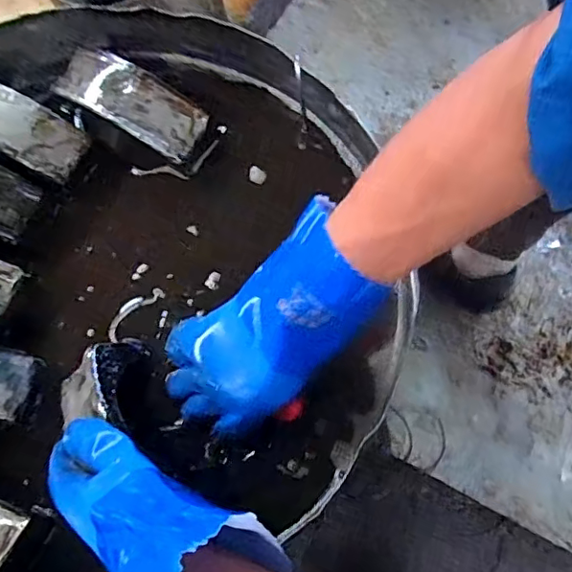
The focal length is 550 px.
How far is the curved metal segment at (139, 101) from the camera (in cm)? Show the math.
Endpoints: (68, 63), (199, 142)
Real span ≈ 15.0 cm
Span in pixels = √((199 - 68)² + (142 - 63)²) = 153 px
Distance = focal length · real span / span in pixels = 550 · 15.0 / 153 = 53.9 cm
